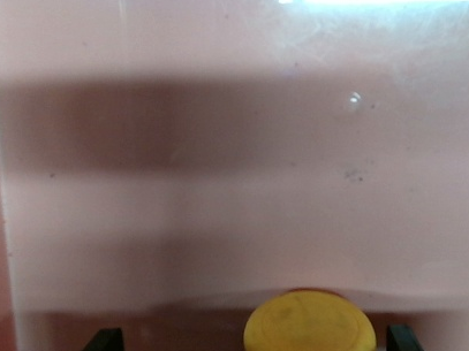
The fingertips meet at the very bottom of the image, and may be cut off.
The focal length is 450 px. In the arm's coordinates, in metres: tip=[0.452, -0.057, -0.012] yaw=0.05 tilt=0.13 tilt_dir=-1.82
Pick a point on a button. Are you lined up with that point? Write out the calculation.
Button: pixel (310, 342)
Where the gripper would land: (256, 338)
Offset right in the image ≈ 0.019 m
Offset up in the image ≈ 0.022 m
Image right, in the arm's axes = (cos(yaw), sin(yaw)) = (cos(0.05), sin(0.05)) = (0.999, 0.050)
Image up, in the arm's axes = (-sin(yaw), cos(yaw)) = (-0.050, 0.999)
Move = offset right * image right + offset up * image up = 0.019 * (0.999, 0.050) + 0.022 * (-0.050, 0.999) = (0.018, 0.023) m
New position = tip + move = (0.452, -0.057) + (0.018, 0.023) = (0.470, -0.034) m
Length of the move = sqrt(0.018^2 + 0.023^2) = 0.029 m
Lined up (within 0.02 m)? 0.029 >= 0.02, so no
